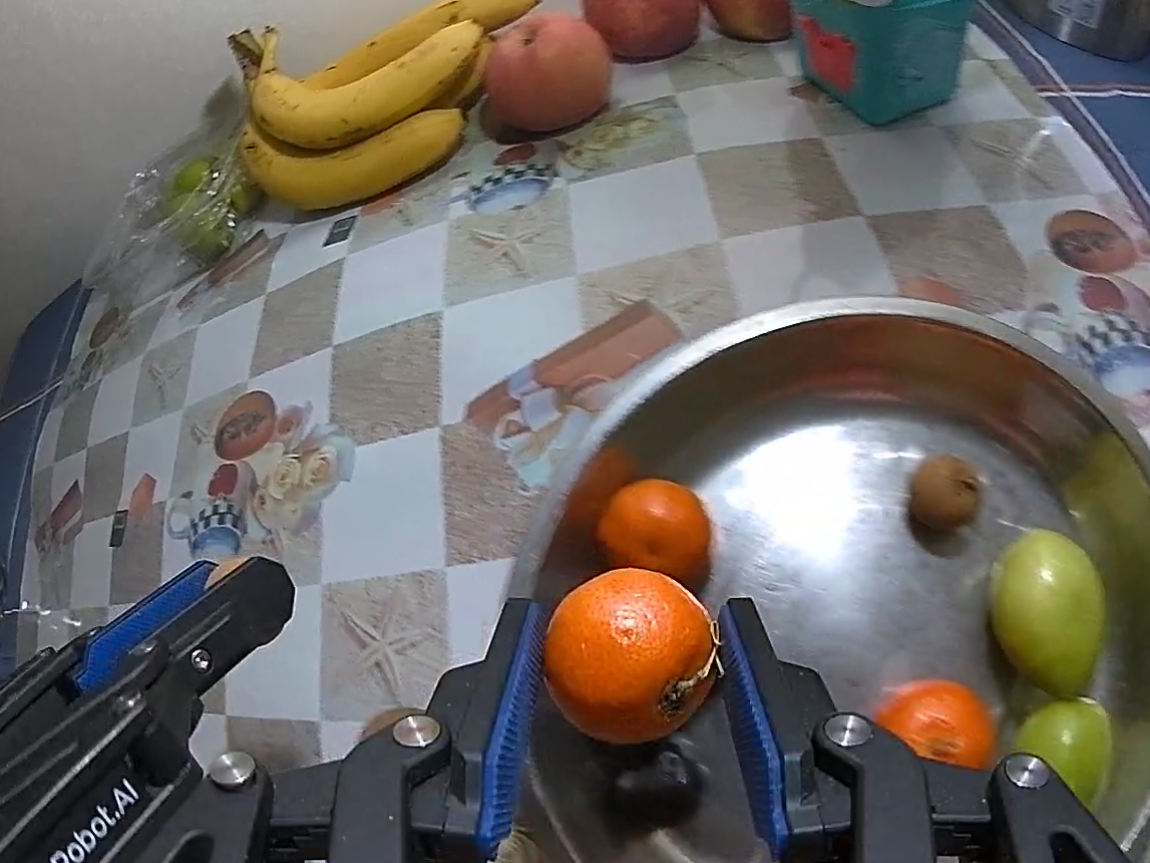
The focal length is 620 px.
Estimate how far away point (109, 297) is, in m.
0.417
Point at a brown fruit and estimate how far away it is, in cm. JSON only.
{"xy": [945, 490], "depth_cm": 17.8}
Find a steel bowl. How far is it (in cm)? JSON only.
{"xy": [801, 417], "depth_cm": 21.6}
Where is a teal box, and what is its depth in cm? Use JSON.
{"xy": [889, 60], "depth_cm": 22.4}
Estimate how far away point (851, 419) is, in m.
0.213
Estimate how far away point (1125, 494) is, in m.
0.158
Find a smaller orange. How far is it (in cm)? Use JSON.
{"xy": [656, 522], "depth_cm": 18.8}
